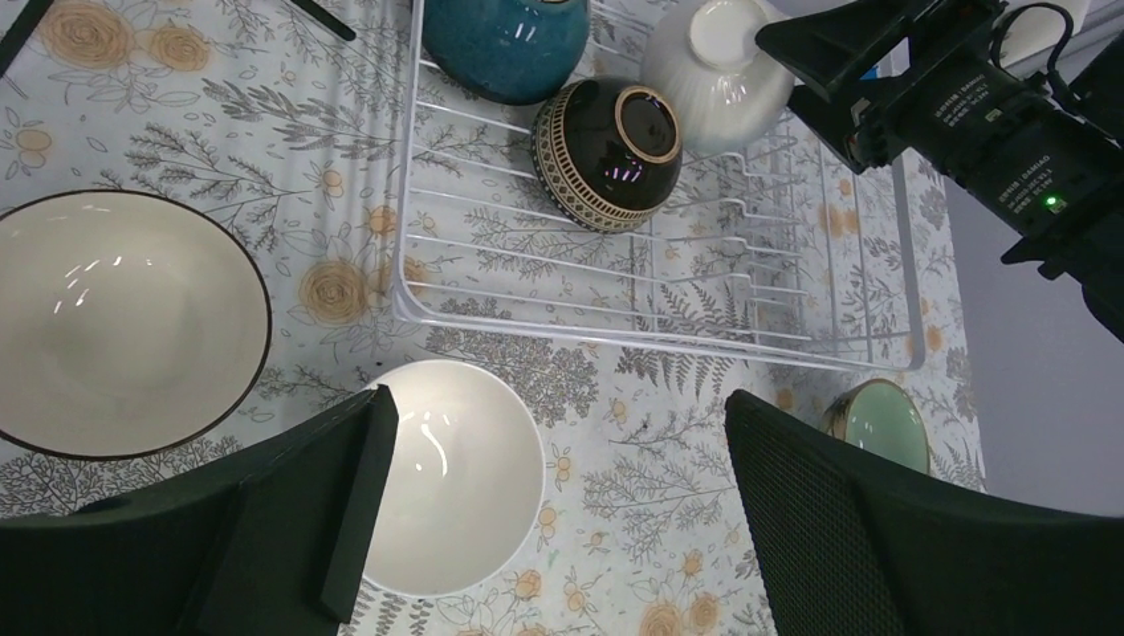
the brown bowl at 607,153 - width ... 9.9 cm.
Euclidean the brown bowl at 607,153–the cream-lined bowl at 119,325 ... 28.5 cm.
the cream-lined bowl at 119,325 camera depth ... 28.4 cm.
